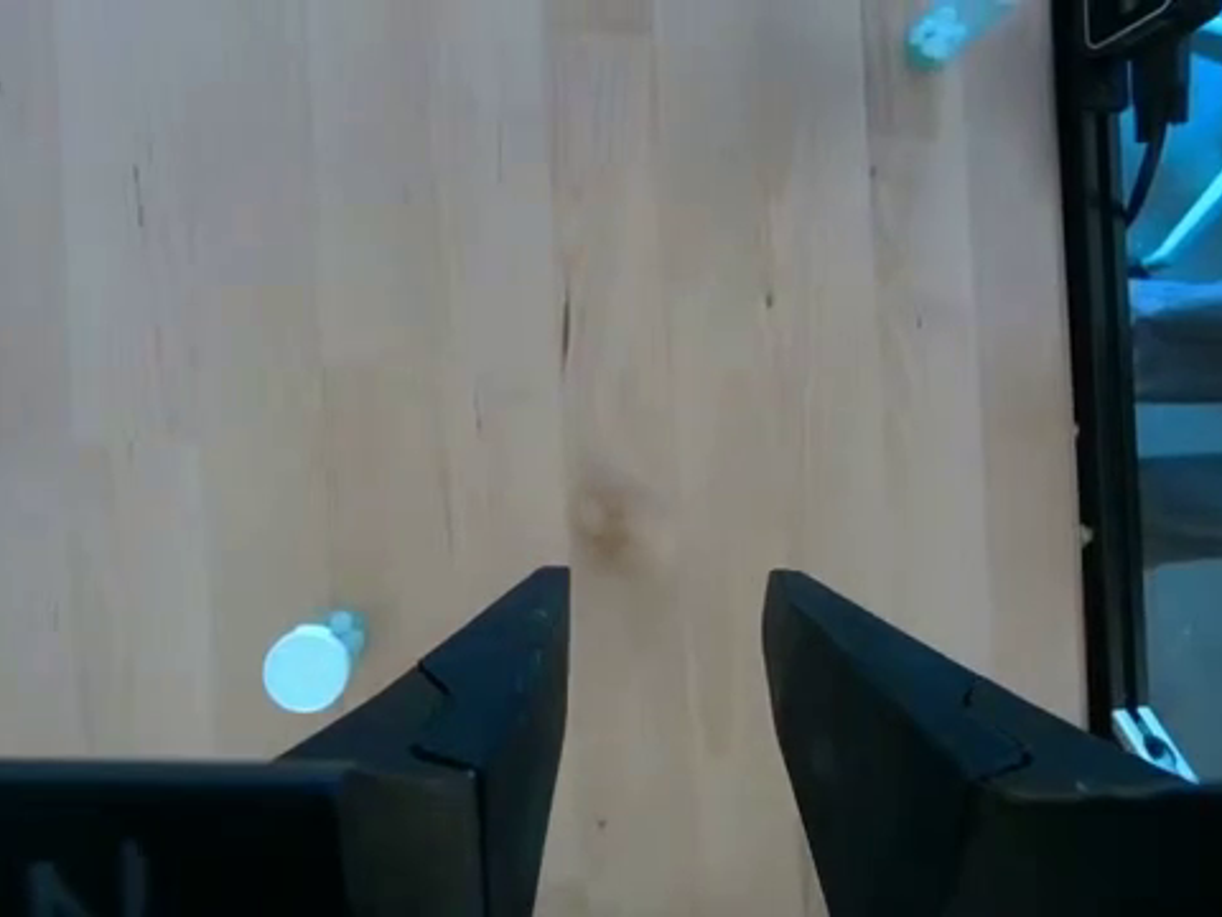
Where along the depth axis is the white cap seen at (309, 658), counting from the camera? A rough figure will do. Reply in plain English.
=> The scene depth at the white cap seen at (309, 658) is 27 centimeters.
Hey, how wide's the white cap seen at (309, 658)? A rough figure will do. Reply in plain English.
=> To grasp the white cap seen at (309, 658), the gripper must open about 3 centimeters.
